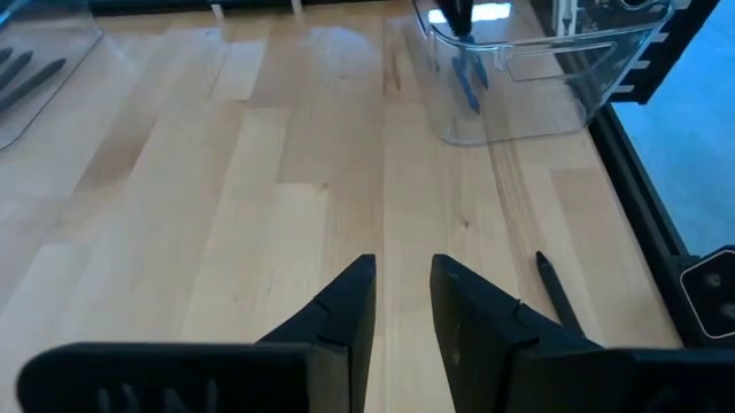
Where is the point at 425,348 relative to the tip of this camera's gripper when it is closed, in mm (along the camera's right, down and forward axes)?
(26, 71, 133)

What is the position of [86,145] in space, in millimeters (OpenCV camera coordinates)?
(-287, -66, 371)

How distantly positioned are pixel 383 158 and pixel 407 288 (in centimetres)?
12.5

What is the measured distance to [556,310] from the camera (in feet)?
0.82

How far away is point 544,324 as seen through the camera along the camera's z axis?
65mm

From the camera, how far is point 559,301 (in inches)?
9.86

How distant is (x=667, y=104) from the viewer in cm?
138.3

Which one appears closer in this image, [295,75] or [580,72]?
[580,72]

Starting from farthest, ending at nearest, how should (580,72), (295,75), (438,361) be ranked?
(295,75)
(580,72)
(438,361)

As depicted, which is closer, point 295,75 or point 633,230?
point 633,230

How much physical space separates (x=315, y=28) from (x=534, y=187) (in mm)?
336

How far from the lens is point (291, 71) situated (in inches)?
16.49

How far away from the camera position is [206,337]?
254mm

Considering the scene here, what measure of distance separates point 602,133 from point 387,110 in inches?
7.86

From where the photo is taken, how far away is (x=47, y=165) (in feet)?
1.17

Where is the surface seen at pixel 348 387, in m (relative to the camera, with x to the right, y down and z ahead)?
(-0.004, 0.031, 0.065)

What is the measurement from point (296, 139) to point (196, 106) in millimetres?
128

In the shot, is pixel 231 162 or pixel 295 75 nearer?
pixel 231 162

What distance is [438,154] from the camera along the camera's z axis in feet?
1.10

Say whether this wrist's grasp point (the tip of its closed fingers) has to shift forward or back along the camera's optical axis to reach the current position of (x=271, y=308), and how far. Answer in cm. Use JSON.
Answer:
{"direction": "forward", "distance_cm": 15.4}

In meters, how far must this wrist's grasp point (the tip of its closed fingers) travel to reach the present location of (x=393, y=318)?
0.15

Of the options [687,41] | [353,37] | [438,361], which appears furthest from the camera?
[687,41]

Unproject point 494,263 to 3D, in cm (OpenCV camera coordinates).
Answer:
(9.1, 3.9, 27.3)

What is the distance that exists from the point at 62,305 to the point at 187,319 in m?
0.10

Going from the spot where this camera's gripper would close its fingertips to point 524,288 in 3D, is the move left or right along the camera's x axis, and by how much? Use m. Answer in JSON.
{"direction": "right", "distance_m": 0.098}

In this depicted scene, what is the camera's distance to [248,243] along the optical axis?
29.4cm

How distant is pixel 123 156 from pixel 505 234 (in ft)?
1.18
